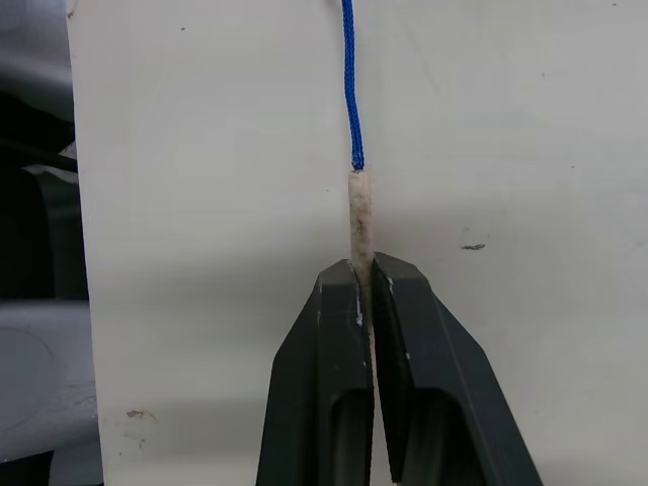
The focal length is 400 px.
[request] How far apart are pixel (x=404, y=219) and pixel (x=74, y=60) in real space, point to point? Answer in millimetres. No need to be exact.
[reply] Approximately 104 mm.
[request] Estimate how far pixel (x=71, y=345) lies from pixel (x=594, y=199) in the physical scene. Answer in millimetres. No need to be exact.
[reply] Approximately 274 mm.
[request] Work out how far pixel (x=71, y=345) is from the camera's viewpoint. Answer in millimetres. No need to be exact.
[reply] Approximately 240 mm.
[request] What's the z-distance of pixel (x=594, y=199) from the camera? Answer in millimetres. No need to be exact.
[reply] Approximately 105 mm.
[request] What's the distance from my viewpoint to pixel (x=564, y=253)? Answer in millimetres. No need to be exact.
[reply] Approximately 103 mm.
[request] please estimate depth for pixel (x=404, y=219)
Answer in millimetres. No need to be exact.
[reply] Approximately 104 mm.
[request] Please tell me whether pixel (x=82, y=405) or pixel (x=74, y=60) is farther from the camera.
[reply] Pixel (x=82, y=405).
